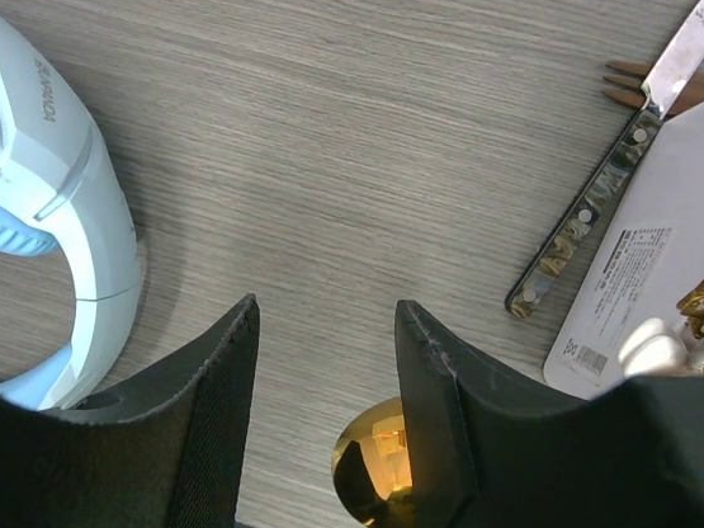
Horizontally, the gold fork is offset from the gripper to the right.
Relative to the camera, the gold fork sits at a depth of 23.6cm.
